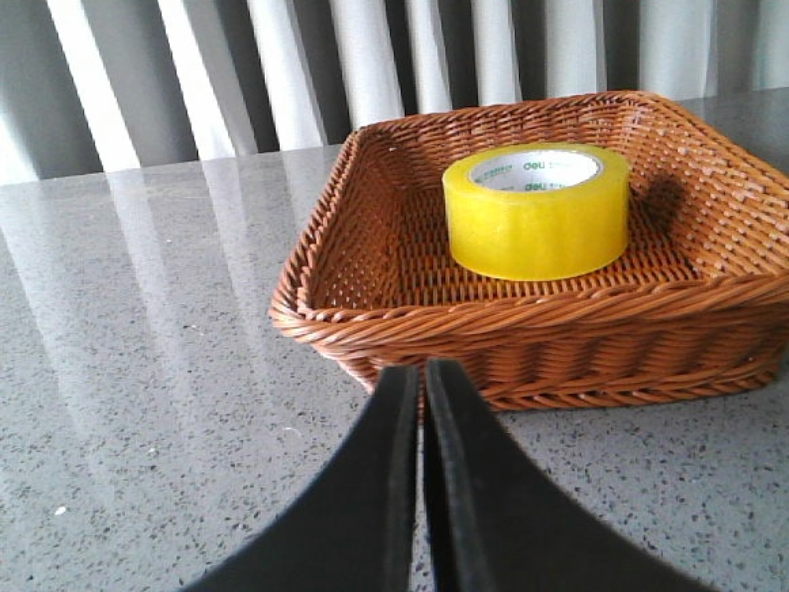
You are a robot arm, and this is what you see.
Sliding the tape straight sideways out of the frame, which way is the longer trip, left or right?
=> left
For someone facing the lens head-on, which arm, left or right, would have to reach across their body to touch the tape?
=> right
